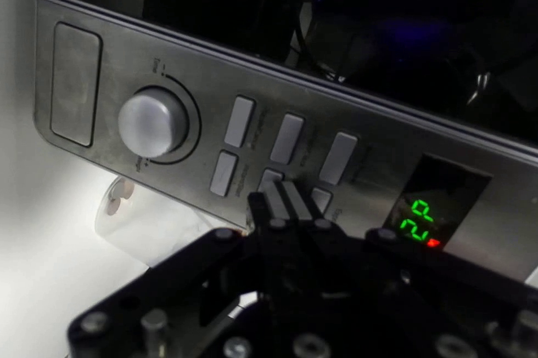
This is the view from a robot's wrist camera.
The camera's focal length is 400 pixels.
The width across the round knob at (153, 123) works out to 0.035 m.
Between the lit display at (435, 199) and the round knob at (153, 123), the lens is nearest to the lit display.
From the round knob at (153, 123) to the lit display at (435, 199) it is 0.124 m.
